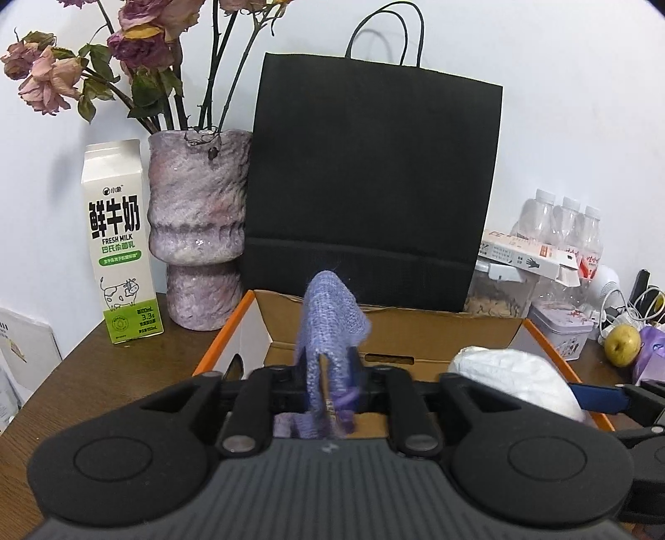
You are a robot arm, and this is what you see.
### Between pixel <159, 291> and the wooden counter at <83, 366>, which is at greater depth?
pixel <159, 291>

### Estimate the camera's range to the milk carton at <118, 241>.
approximately 11.0 inches

### between the box at <415, 327> and pixel <412, 402> which is further from camera
the box at <415, 327>

### I need to know which is nearer the camera, pixel <89, 141> or pixel <434, 162>.
pixel <434, 162>

